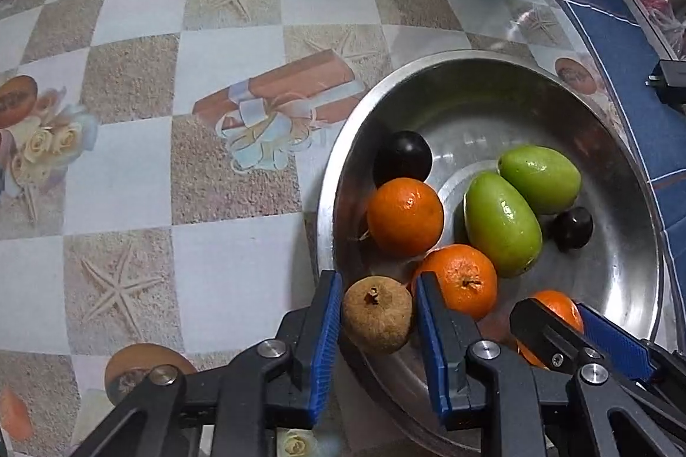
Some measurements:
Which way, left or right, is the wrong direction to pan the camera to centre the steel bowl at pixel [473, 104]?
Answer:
left
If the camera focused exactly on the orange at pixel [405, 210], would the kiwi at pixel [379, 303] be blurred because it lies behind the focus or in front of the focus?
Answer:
in front of the focus
